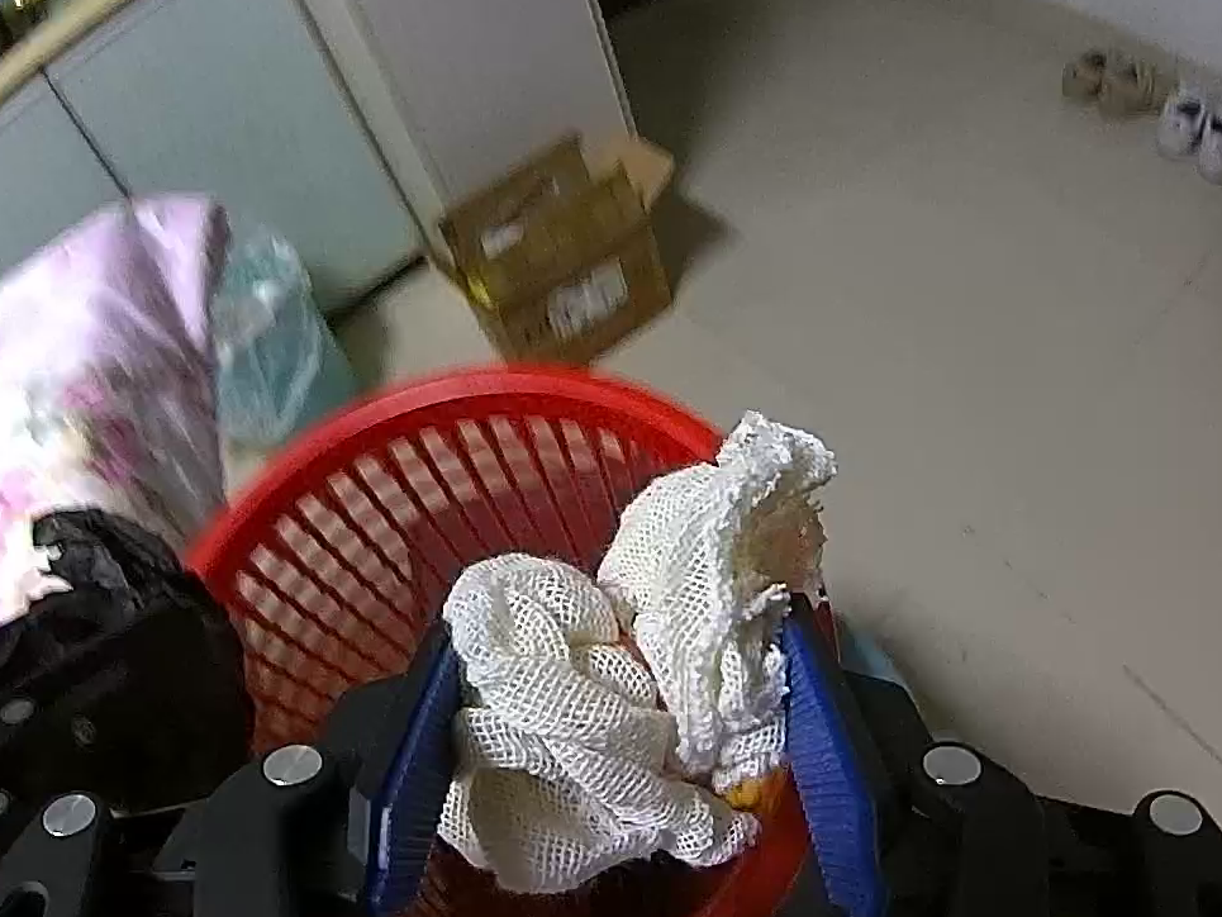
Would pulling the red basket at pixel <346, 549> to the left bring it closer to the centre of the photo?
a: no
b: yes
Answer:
a: no
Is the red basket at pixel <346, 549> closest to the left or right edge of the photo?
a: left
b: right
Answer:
a: left
